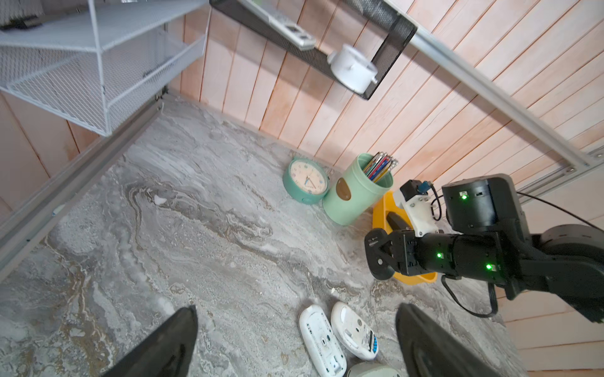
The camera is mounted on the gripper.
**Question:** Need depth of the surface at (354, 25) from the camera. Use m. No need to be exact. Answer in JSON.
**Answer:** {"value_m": 0.47}

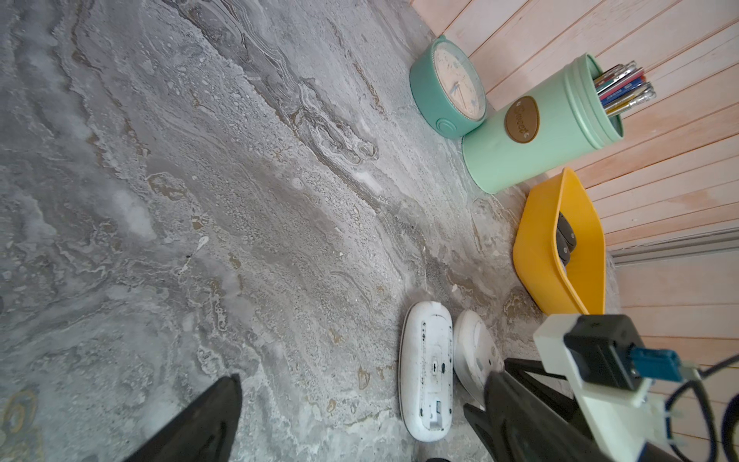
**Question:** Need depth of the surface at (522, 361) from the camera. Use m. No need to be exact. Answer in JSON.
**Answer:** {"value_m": 0.26}

